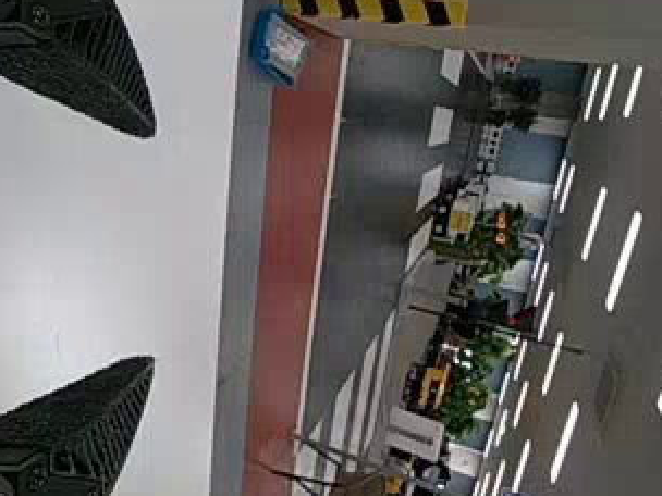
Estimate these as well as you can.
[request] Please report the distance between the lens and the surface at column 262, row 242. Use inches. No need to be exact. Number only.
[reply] 94
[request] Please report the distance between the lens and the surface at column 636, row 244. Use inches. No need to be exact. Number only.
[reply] 212
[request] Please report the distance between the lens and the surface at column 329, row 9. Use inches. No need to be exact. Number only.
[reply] 79
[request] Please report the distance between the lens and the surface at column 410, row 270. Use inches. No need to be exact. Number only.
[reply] 288
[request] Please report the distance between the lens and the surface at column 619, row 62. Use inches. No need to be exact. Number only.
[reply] 84
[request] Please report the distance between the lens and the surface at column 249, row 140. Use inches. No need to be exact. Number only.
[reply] 81
